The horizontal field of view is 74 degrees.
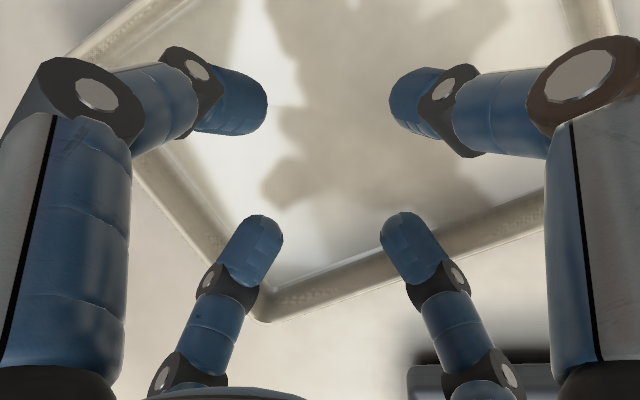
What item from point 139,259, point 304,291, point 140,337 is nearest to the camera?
point 304,291

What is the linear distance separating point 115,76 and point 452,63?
0.150 meters

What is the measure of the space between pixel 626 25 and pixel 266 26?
0.158 metres

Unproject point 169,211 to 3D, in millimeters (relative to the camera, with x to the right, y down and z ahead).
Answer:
(-81, 6, 226)

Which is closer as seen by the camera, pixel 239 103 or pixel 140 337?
pixel 239 103

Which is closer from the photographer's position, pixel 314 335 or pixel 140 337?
pixel 314 335

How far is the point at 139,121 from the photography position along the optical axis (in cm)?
9.1

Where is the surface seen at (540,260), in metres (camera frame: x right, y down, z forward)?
(0.127, 0.035, 0.243)

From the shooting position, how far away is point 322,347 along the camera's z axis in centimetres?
30.2

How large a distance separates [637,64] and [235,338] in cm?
15.3

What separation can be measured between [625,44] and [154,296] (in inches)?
11.75

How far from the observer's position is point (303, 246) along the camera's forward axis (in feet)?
0.836

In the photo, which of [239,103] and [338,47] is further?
[338,47]

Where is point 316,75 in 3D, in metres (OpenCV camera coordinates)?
(-0.002, -0.060, 0.204)

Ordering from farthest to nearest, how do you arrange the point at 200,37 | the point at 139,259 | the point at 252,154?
the point at 139,259, the point at 252,154, the point at 200,37

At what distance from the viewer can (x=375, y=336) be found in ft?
0.952

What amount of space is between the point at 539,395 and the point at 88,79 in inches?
10.85

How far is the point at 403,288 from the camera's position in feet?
0.875

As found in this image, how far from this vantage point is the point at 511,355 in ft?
0.926

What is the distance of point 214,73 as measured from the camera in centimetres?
12.9

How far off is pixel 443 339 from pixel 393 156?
0.096 m

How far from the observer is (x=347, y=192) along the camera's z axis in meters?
0.233

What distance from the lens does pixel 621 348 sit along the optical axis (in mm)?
50
